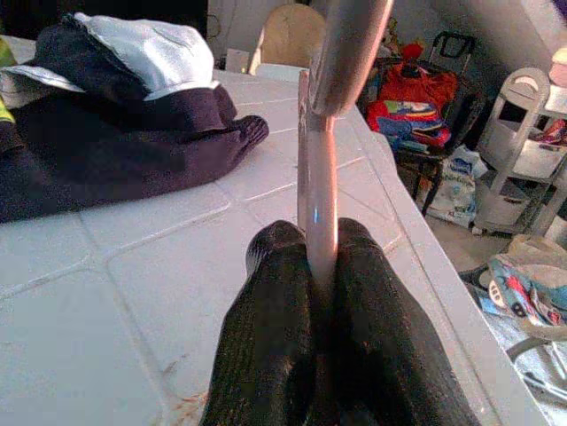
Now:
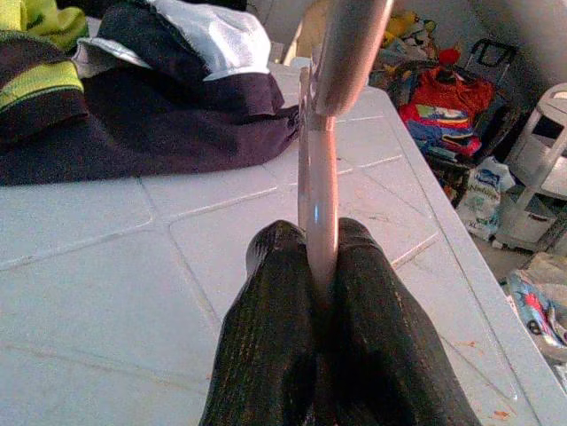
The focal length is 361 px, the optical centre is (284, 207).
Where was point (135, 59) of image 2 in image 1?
[67, 85]
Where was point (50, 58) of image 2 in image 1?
out of view
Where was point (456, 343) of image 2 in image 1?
hidden
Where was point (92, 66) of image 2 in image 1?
[21, 95]
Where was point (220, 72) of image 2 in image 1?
[160, 90]
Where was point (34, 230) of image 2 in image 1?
out of view
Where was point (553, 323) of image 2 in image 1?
[536, 303]
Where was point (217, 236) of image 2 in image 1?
[161, 267]
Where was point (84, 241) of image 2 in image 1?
[7, 291]
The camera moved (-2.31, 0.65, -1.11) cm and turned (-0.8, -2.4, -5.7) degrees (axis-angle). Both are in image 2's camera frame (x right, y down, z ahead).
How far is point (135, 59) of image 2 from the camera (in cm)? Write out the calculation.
Same point in image 1: (67, 85)
Lens distortion: small
Corrected for the turn = (67, 85) rotated by (0.8, 2.4, 5.7) degrees = (99, 62)
Disparity in x = 99 - 135 = -36 px
Pixels from centre = 99 - 284 = -185 px
Depth = (focal length * move right - pixels from centre * move ahead) / disparity = (361 * (-2.31) - (-185) * (-1.11)) / (-36) = (-833.91 - 205.35) / (-36) = -1039.26 / (-36) = 28.9 cm
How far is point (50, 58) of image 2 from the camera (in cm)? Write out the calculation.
Same point in image 1: out of view, so can't triangulate
Depth ≈ 25.3 cm
